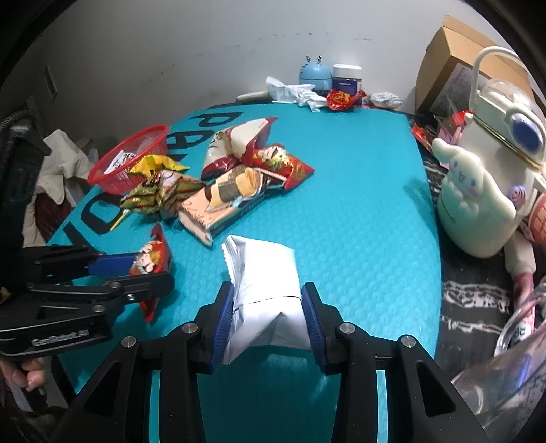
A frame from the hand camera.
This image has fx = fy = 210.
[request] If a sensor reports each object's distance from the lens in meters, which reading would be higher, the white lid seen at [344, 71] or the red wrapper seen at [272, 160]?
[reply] The white lid.
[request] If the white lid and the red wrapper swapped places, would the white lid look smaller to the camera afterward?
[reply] No.
